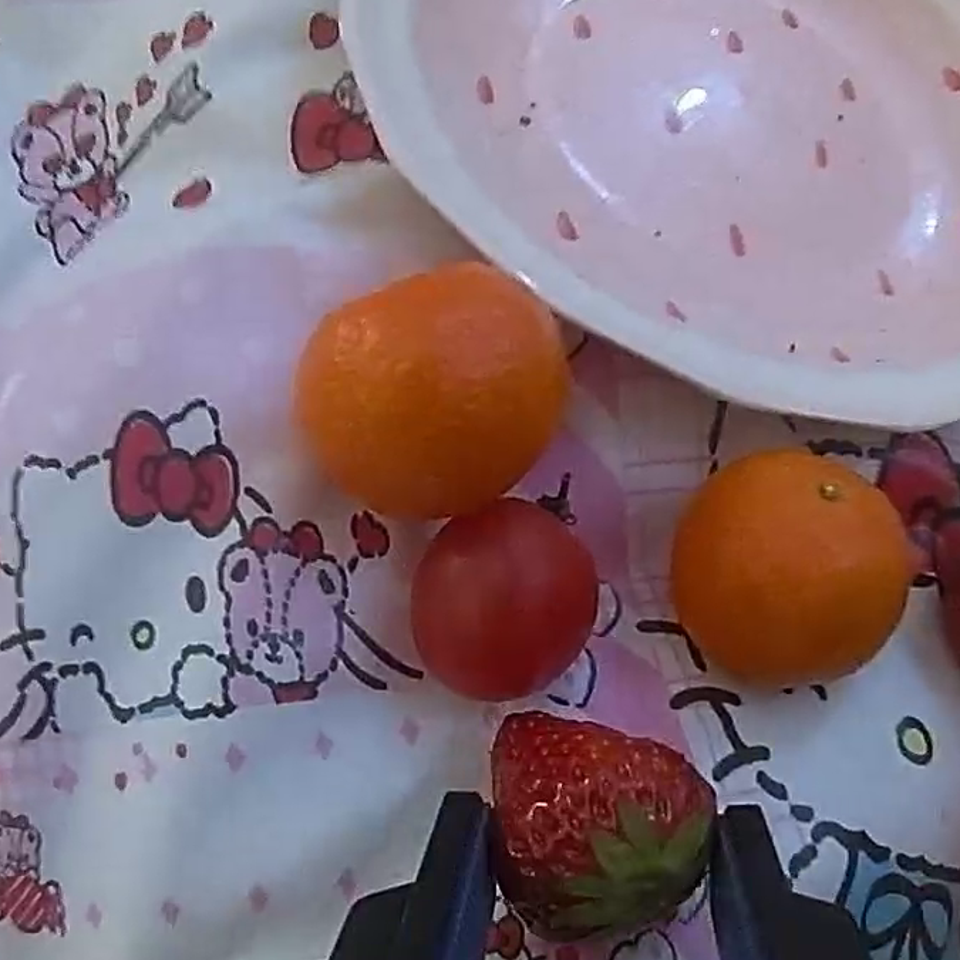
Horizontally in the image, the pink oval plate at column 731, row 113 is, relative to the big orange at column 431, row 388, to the right.
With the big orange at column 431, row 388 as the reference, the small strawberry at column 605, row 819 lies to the right in the picture.
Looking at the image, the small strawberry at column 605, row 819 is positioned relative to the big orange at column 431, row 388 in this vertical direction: down.
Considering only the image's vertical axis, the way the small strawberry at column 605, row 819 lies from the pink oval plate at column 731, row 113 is down.
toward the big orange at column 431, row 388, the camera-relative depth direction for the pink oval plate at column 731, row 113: closer
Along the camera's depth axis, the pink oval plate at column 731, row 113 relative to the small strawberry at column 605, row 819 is farther.
